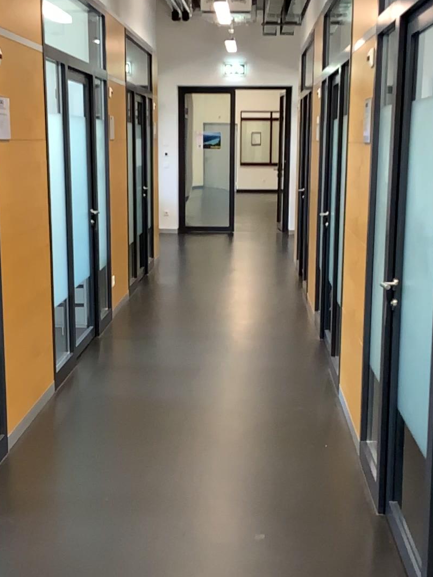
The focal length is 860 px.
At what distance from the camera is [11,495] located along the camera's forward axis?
3832 mm

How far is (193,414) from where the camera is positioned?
16.2ft

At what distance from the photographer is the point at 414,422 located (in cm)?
284

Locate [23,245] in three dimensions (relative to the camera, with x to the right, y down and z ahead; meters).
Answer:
(-1.01, -0.23, 4.50)

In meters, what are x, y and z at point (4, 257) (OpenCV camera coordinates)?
(-1.06, -0.15, 4.26)

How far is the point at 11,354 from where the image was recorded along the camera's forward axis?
4.41 metres

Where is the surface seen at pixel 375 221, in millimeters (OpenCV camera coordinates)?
(741, -314, 3998)

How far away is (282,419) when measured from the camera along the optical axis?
15.9 feet

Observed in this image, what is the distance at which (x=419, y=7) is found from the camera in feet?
8.90

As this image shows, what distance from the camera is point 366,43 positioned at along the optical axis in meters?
4.09

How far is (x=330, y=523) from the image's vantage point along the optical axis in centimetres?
357

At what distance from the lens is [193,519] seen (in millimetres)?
3593
